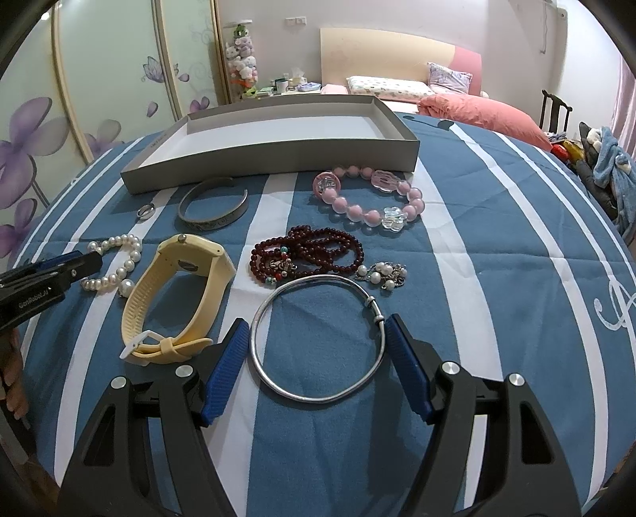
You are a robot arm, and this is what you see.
Prompt: From this vantage point, how far off is the shallow grey box @ (278, 159)? Answer "absent" if you can't see it.
Response: Maybe 209 millimeters.

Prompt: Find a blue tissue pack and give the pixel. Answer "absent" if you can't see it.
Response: absent

Prompt: Find the real distance, not the image one, between the yellow watch @ (175, 294) and the spot at (497, 277). Answer "absent" if you can't see it.
Response: 216 millimeters or so.

